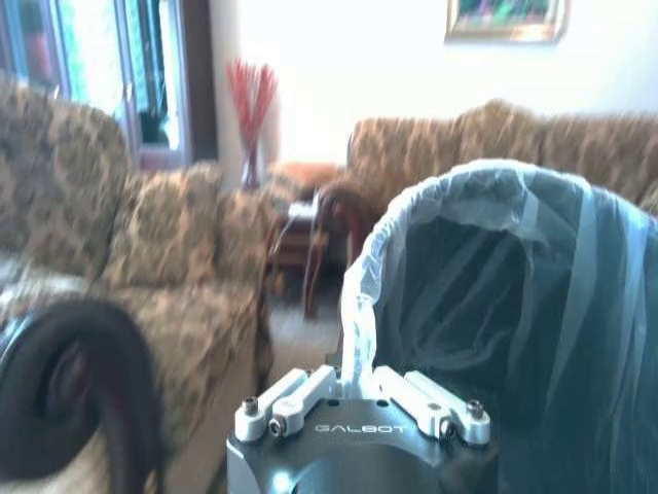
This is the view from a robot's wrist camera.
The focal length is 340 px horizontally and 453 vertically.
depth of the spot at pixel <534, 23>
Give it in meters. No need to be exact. It's 2.44 m away.
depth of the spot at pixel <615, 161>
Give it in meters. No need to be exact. It's 2.17 m away.
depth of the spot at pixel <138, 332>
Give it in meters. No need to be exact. It's 0.73 m away.
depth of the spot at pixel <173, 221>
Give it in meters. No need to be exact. It's 1.32 m away.
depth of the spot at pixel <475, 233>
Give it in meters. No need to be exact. It's 0.27 m away.
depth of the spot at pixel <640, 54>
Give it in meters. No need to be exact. It's 2.39 m away.
